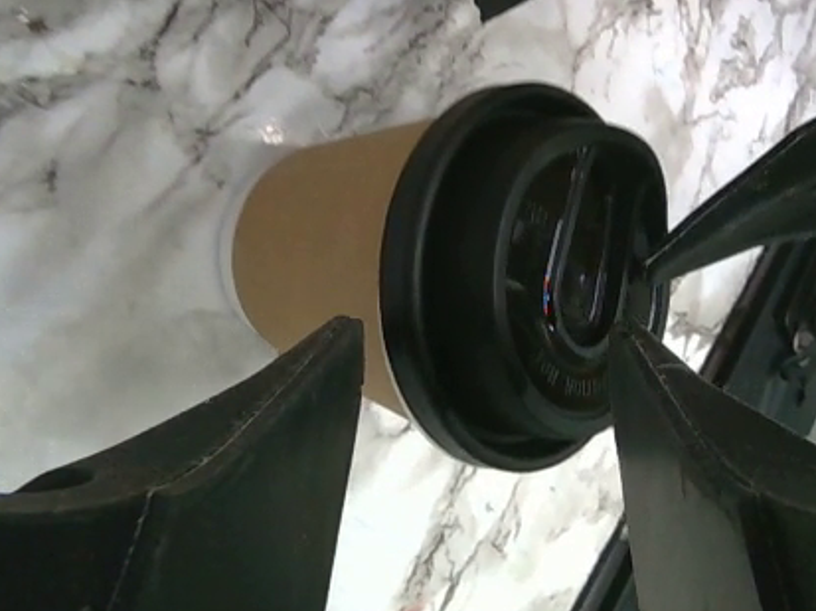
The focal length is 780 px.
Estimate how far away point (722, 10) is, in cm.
44.0
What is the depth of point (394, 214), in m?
0.153
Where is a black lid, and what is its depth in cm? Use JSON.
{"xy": [512, 279], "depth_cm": 15.1}
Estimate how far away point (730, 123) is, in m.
0.453
